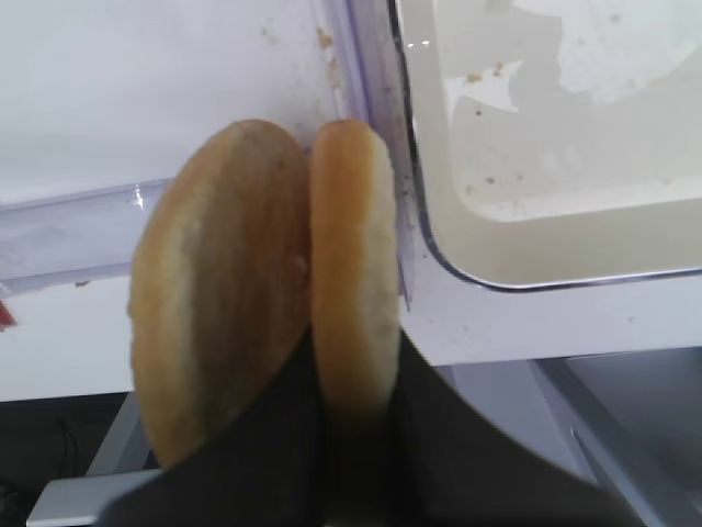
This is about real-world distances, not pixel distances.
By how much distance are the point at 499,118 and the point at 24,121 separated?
152 millimetres

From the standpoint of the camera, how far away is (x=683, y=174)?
0.552ft

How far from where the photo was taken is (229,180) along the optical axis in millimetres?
116

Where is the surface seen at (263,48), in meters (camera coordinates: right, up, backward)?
(-0.026, 0.055, -0.158)

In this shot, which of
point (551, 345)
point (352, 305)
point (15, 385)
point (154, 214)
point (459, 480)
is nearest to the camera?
point (459, 480)

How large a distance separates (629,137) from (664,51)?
26 mm

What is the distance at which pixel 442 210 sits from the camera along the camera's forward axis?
174 mm

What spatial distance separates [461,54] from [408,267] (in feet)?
0.256

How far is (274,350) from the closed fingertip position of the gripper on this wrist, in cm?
2.3

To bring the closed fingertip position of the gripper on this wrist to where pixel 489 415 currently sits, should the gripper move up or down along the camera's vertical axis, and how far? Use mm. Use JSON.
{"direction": "down", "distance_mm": 115}

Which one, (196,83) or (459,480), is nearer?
(459,480)

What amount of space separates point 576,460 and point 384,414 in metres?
0.371

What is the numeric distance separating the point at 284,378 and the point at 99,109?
0.409 feet

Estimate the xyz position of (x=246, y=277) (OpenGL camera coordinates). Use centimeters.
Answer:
(-2.4, -0.9, -12.0)

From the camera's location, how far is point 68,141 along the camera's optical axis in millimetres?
179

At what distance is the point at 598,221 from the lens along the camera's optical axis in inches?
6.93

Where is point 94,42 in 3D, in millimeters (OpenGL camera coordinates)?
(-76, 58, -160)

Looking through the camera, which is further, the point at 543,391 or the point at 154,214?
the point at 543,391

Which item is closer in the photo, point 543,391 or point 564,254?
point 564,254

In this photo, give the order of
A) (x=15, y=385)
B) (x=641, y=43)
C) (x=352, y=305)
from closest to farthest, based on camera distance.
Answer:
(x=352, y=305) → (x=641, y=43) → (x=15, y=385)

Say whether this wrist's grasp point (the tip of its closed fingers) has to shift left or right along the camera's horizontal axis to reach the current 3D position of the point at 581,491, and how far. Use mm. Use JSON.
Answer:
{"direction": "right", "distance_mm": 23}

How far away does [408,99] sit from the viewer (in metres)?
0.155

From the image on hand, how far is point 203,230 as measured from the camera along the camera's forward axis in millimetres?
106

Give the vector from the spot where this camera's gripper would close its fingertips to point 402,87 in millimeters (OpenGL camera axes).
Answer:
(14, 73, -38)

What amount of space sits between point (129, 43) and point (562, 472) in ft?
0.515

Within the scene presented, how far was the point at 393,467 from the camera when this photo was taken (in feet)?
0.288

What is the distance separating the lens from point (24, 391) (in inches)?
10.16
